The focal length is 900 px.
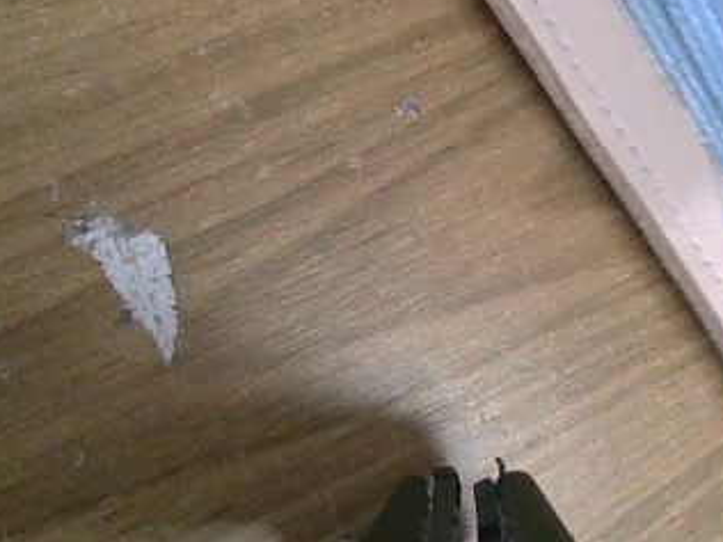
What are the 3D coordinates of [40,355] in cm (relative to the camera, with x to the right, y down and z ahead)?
(-2.8, 0.7, 8.4)

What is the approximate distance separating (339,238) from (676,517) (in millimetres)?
60

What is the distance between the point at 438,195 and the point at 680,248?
0.031 meters

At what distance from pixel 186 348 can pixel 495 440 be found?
3.7cm

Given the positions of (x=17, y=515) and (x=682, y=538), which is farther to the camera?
(x=682, y=538)

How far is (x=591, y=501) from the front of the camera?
0.359 feet

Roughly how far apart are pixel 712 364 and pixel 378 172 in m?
0.054

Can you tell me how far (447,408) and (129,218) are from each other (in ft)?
0.131

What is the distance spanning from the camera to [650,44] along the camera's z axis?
9.9cm

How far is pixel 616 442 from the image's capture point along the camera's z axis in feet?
0.362

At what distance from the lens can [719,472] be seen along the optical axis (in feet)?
0.386

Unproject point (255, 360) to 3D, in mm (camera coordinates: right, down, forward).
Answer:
(-10, 9, 92)

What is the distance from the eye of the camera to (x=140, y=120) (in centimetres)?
8.6

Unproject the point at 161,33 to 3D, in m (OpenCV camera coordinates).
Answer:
(-0.019, -0.022, 0.086)

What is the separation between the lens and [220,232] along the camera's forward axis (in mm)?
89

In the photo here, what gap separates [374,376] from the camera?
0.097 m

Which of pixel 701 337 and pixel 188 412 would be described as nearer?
pixel 188 412

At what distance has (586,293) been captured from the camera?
0.351 ft

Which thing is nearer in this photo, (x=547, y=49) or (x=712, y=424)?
(x=547, y=49)

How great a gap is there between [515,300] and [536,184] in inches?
0.54

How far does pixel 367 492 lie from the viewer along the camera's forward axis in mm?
98
